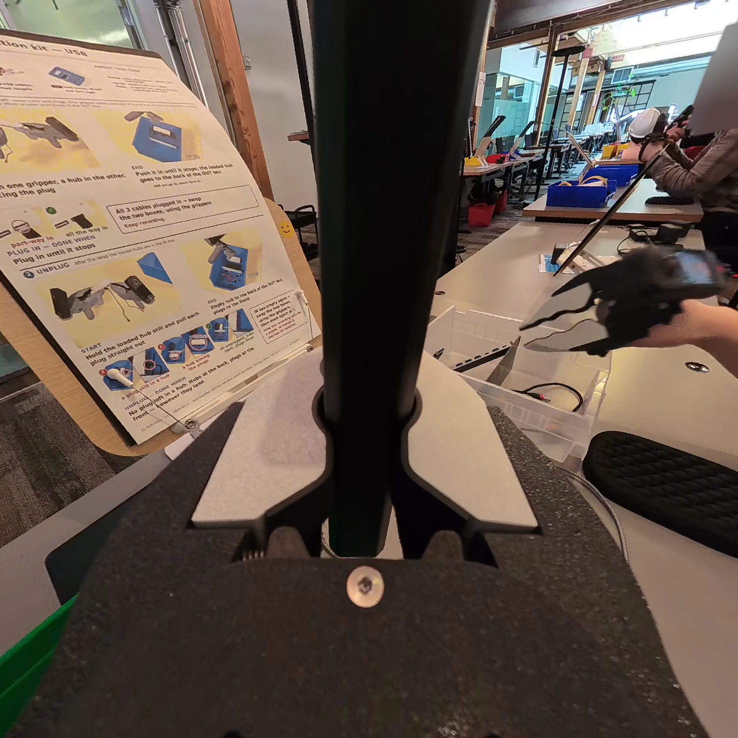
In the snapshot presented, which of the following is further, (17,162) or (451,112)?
(17,162)

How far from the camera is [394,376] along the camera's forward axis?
0.238 ft

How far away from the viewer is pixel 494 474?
0.239 ft

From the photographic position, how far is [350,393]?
7.5 cm

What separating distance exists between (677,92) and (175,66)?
21.730 feet

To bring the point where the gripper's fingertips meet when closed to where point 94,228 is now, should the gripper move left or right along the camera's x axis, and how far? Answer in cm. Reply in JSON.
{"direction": "left", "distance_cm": 27.2}

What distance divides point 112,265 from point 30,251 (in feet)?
0.187

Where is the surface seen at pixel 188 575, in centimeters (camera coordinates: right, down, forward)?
(-3.1, 3.6, 5.4)

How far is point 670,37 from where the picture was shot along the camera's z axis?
434.5cm

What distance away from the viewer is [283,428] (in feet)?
0.276

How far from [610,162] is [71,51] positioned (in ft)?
12.978

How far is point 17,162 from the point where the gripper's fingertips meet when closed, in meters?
0.385

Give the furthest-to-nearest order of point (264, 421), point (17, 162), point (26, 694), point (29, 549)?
point (29, 549) → point (17, 162) → point (26, 694) → point (264, 421)

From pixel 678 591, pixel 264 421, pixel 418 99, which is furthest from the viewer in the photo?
pixel 678 591

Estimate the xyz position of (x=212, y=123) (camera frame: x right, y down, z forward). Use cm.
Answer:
(-20.6, -32.3, 40.8)

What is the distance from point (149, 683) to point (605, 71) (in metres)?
7.856

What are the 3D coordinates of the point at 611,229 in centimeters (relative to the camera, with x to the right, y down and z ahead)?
(117.7, -67.7, 150.1)

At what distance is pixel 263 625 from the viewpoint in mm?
45

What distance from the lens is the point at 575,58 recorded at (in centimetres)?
498.4

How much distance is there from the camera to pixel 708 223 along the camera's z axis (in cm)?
152.8

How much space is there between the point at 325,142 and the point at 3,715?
1.419ft

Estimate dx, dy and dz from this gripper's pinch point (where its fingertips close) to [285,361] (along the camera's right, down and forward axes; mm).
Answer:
(-120, -2, 303)

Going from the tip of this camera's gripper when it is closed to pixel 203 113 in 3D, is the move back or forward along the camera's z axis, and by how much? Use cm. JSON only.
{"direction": "forward", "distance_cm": 26.2}

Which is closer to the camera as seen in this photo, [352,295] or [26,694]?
[352,295]

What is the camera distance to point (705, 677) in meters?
0.263

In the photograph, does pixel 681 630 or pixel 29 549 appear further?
pixel 29 549

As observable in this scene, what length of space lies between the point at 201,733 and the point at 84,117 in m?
0.501
